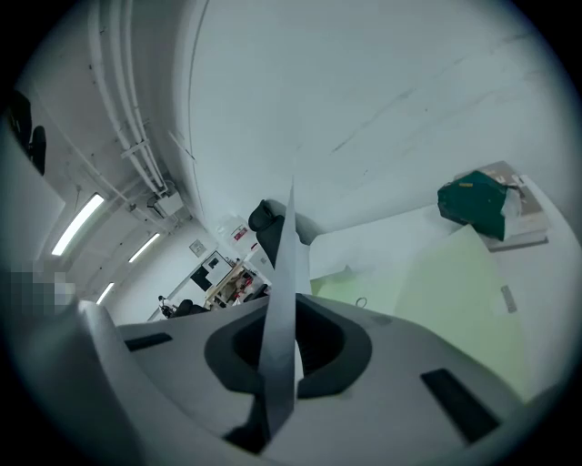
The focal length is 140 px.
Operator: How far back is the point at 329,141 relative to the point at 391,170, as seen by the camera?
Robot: The point at 329,141 is 6.9 cm farther back.
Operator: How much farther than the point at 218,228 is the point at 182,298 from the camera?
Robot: The point at 182,298 is 318.6 cm farther back.
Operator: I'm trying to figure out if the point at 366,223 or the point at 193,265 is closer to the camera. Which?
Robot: The point at 366,223 is nearer the lens.
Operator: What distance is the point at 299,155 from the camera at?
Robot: Roughly 57.4 cm.
